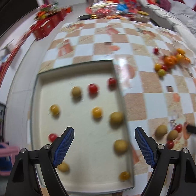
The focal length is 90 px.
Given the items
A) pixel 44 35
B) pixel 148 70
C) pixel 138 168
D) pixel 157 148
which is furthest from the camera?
pixel 44 35

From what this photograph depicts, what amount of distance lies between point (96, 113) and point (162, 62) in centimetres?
27.8

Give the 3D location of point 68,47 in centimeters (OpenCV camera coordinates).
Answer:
(-10.8, -18.3, 29.1)

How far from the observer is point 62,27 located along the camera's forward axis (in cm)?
36.1

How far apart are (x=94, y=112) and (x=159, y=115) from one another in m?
0.15

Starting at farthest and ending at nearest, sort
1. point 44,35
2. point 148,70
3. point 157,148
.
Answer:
point 44,35
point 148,70
point 157,148

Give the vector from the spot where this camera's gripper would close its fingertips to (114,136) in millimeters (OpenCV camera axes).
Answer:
(25, 38, 49)

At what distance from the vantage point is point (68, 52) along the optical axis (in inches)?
11.06

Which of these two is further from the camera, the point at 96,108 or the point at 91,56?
the point at 91,56

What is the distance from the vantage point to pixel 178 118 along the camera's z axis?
17.5 cm

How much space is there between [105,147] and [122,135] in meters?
0.04

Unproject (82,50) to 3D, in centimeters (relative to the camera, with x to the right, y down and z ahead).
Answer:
(-5.2, -15.7, 27.8)

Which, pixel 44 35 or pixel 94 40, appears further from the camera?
pixel 44 35

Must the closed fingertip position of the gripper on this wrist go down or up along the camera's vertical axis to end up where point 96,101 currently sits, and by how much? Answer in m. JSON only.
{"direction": "up", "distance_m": 0.035}

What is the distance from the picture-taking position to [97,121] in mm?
190

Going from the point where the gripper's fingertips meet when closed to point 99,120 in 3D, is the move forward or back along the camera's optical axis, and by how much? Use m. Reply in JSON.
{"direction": "forward", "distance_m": 0.063}

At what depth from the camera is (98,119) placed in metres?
0.19

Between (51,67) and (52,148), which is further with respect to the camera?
(51,67)

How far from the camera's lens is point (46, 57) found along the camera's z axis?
0.28m

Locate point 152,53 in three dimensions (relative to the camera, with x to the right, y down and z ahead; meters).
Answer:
(0.186, -0.158, 0.257)

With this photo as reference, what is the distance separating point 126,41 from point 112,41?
51mm

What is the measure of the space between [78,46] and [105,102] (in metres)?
0.23

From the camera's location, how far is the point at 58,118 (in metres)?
0.20

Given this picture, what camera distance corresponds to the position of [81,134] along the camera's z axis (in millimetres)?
182

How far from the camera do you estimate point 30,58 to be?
1.15 metres

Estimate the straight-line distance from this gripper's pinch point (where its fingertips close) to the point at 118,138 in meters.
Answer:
0.07

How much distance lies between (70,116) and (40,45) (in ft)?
5.75
